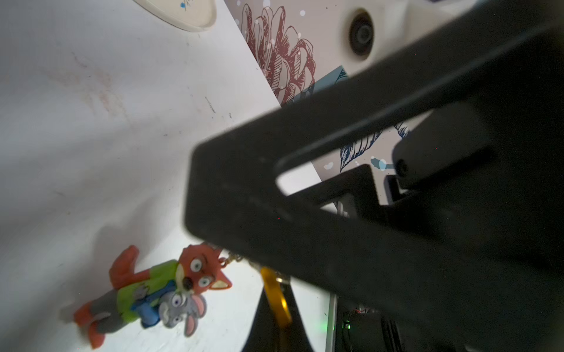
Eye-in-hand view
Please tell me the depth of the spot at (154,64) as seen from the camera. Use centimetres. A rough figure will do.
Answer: I'd estimate 20 cm.
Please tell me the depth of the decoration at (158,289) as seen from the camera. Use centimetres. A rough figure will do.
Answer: I'd estimate 10 cm.
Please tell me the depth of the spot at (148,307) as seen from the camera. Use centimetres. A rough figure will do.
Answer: I'd estimate 10 cm.
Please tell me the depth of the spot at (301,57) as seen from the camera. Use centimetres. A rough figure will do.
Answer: I'd estimate 46 cm.
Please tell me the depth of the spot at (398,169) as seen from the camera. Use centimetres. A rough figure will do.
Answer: I'd estimate 9 cm.
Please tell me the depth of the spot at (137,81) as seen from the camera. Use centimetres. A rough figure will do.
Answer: I'd estimate 18 cm.
